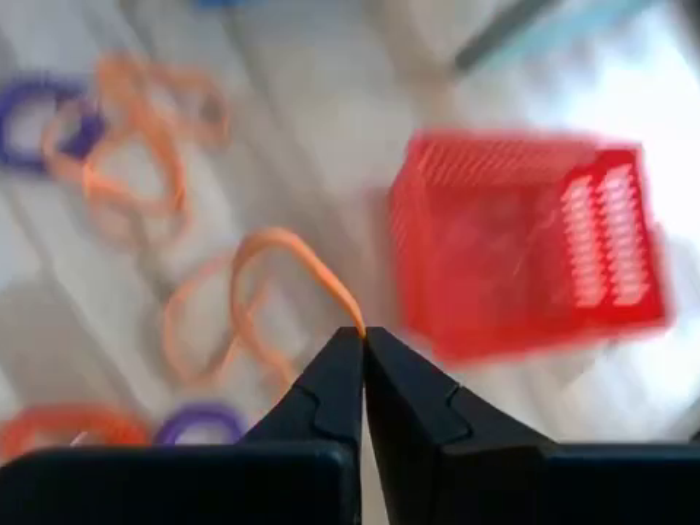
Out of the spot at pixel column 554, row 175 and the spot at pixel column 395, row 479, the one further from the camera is the spot at pixel column 554, row 175.
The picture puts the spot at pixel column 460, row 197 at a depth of 30.5 cm.
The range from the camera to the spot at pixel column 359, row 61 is 29.5 cm.
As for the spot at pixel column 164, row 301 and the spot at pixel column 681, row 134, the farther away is the spot at pixel column 681, row 134.
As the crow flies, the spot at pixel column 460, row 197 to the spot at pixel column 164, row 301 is 18.9 cm.
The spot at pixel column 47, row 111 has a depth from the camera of 22.7 cm.
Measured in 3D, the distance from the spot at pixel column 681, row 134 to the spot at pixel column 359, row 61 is 27.8 cm.
